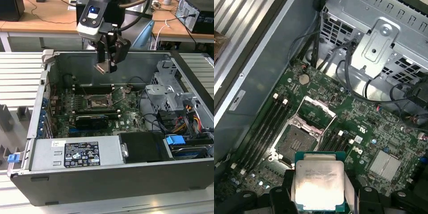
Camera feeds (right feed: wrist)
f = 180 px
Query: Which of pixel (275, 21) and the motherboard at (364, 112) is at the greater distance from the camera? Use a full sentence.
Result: Between pixel (275, 21) and the motherboard at (364, 112), the object deeper in the scene is the motherboard at (364, 112).
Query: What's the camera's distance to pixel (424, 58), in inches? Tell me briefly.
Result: The range from the camera to pixel (424, 58) is 10.5 in.
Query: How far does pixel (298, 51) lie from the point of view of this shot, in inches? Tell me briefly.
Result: Pixel (298, 51) has a depth from the camera of 13.6 in.
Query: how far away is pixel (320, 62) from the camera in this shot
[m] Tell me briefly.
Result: Pixel (320, 62) lies at roughly 0.359 m from the camera.
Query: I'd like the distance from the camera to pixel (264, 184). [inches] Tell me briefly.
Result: The camera is separated from pixel (264, 184) by 12.5 in.
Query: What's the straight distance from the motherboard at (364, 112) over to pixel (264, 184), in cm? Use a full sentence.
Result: As the crow flies, the motherboard at (364, 112) to pixel (264, 184) is 23.1 cm.
